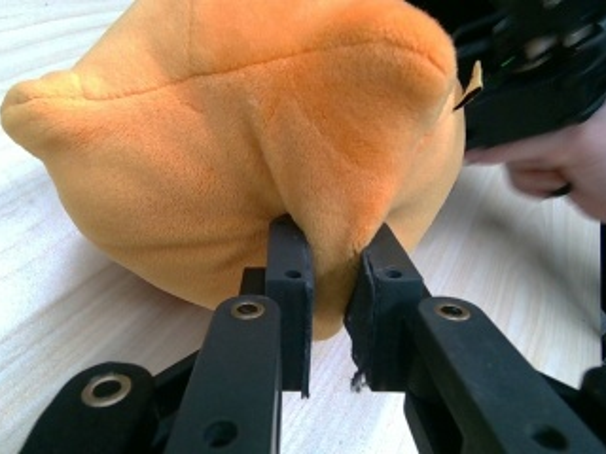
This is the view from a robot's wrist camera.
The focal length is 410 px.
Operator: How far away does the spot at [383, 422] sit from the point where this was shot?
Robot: Depth: 16.9 cm.
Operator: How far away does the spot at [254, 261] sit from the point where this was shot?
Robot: Depth: 11.1 cm.
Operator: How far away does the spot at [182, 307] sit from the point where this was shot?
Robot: Depth: 16.0 cm.
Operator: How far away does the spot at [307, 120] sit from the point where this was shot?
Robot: Depth: 8.5 cm.
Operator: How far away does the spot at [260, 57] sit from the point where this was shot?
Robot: Depth: 10.1 cm.
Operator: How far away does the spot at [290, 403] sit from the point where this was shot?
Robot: Depth: 15.6 cm.
